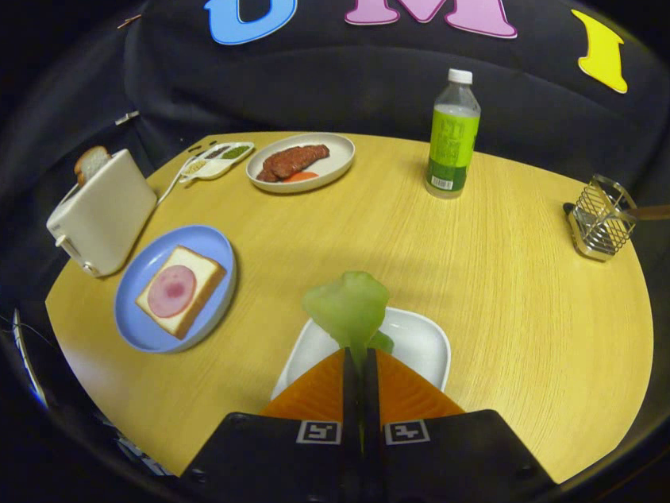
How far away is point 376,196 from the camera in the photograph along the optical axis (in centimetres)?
38.4

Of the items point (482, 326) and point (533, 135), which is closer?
point (482, 326)

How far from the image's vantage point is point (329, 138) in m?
0.50

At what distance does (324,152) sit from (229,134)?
0.44m

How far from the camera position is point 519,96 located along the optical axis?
0.35m

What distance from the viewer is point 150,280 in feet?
0.93

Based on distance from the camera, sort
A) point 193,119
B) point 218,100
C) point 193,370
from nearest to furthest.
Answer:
point 193,370 → point 218,100 → point 193,119

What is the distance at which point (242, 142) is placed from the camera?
1.869 feet

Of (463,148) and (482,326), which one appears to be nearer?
(482,326)

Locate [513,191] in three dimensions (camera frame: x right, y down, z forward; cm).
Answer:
(30.6, -12.3, 36.5)

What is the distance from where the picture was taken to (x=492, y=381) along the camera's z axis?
183 mm

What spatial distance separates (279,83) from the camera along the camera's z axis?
1.765 ft

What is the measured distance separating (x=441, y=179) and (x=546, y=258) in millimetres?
199

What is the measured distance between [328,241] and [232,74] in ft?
2.23

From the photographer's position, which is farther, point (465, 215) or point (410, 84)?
point (410, 84)

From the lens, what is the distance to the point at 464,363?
0.666ft

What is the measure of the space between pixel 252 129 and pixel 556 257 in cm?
85.2

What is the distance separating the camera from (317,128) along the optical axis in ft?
2.06

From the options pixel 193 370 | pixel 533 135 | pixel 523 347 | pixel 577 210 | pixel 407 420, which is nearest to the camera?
pixel 407 420

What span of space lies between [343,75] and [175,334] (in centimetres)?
64.6

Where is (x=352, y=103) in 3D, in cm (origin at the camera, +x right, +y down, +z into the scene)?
(3.2, -40.8, 53.3)

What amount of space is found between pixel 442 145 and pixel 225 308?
0.35 metres

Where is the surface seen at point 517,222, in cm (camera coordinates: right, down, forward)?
(26.7, -4.9, 31.3)
